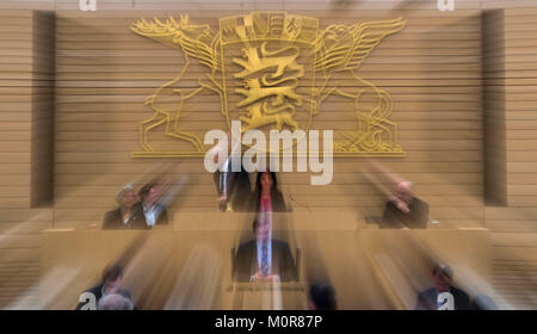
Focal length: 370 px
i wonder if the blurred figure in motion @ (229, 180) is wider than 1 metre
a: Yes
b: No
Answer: b: No
